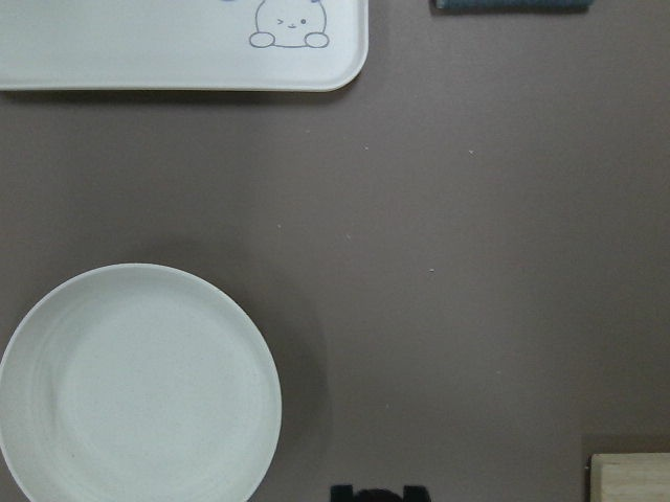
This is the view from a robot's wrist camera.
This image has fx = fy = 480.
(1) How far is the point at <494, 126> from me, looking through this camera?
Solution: It's about 36.9 cm away.
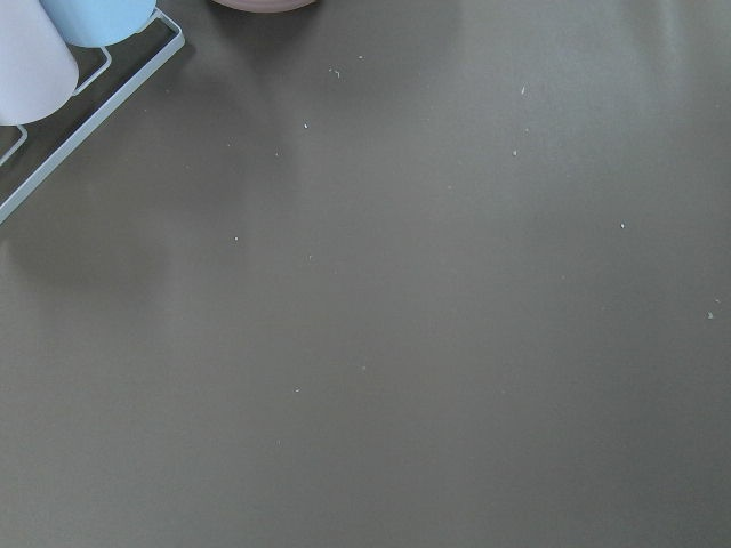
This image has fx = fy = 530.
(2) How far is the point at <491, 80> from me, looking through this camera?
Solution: It's about 46.9 cm away.
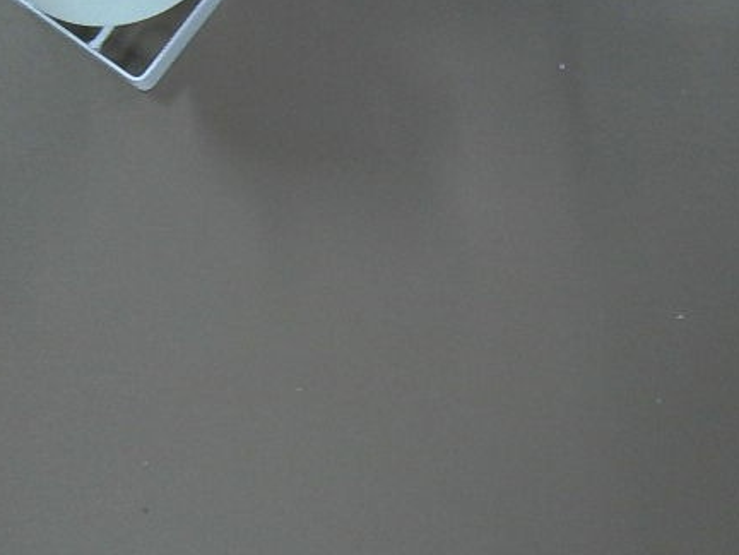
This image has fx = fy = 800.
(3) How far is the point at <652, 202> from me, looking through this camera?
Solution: It's about 36.1 cm away.
